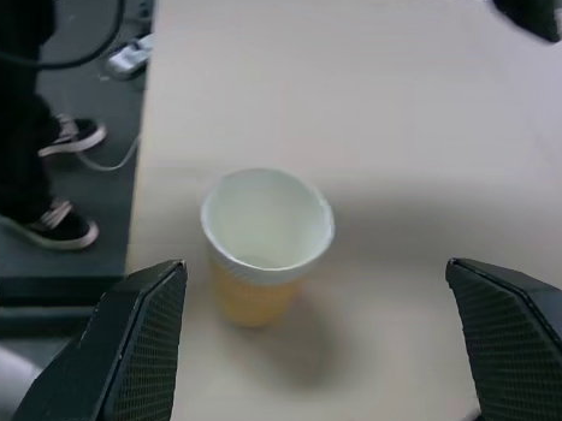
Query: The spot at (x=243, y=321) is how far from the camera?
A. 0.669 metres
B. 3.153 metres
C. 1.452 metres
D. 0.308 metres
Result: D. 0.308 metres
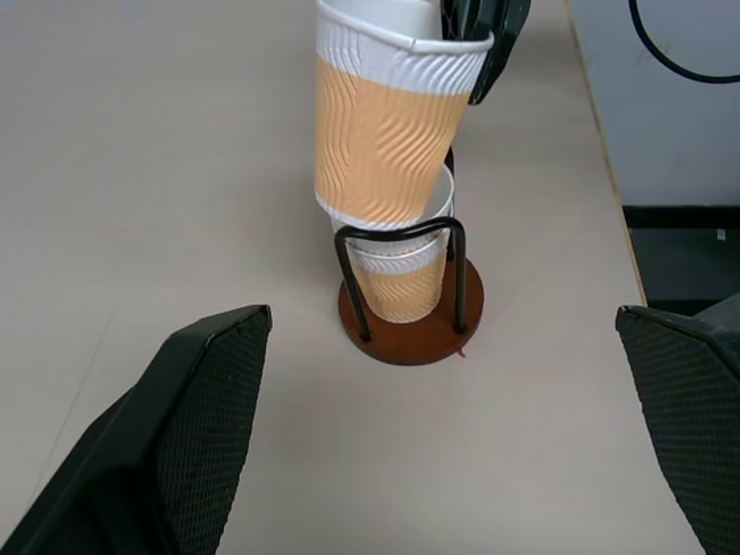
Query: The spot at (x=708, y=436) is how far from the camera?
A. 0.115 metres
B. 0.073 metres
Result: B. 0.073 metres
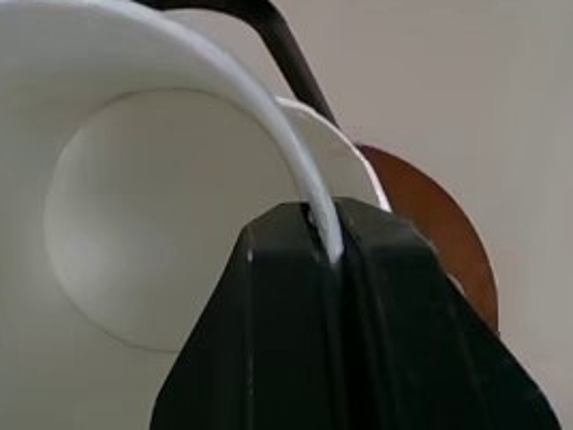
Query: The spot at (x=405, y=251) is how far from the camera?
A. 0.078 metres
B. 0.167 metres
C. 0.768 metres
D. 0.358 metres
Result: A. 0.078 metres
